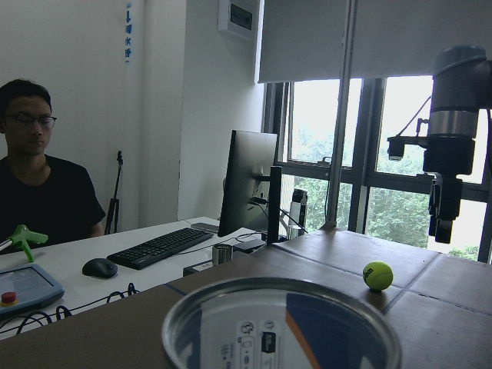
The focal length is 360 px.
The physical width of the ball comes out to 6.5 centimetres.
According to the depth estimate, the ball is 80.9 centimetres from the camera.
